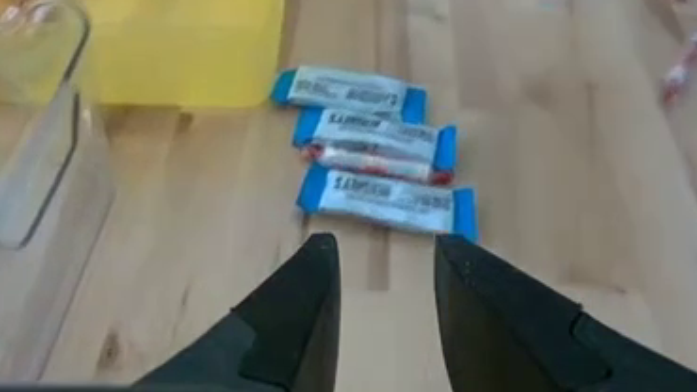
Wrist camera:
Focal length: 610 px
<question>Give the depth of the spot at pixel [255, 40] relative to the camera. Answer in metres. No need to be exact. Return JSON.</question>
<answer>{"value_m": 0.34}</answer>
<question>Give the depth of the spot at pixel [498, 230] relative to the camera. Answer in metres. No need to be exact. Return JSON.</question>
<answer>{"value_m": 0.34}</answer>
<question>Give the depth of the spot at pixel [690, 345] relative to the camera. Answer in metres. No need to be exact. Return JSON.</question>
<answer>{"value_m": 0.30}</answer>
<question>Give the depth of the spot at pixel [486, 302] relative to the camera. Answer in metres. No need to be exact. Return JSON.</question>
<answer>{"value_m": 0.08}</answer>
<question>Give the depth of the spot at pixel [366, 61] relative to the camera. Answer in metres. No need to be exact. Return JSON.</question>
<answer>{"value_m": 0.41}</answer>
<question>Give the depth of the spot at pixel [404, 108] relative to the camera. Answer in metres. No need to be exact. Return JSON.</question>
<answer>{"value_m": 0.38}</answer>
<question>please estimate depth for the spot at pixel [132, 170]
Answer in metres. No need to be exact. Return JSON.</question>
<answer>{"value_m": 0.34}</answer>
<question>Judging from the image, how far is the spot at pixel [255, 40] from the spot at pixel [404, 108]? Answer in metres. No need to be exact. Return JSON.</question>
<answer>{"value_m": 0.10}</answer>
